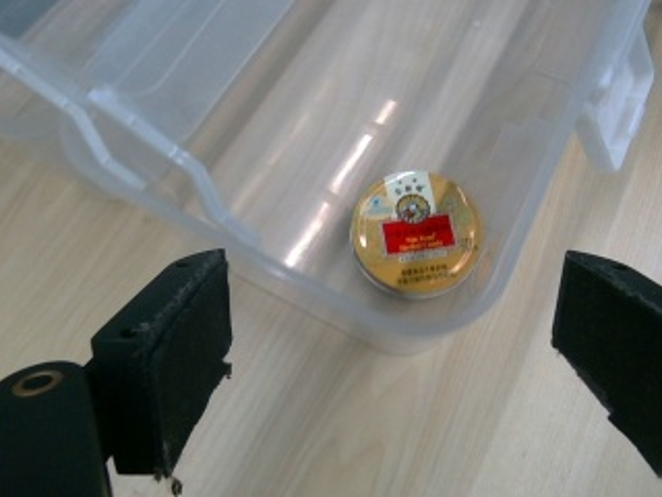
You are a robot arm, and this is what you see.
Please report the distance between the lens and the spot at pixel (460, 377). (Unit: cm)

Approx. 23.5 cm.

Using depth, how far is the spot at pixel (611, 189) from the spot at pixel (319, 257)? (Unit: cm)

Approx. 18.3 cm.

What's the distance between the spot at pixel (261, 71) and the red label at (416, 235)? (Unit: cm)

Approx. 17.2 cm.

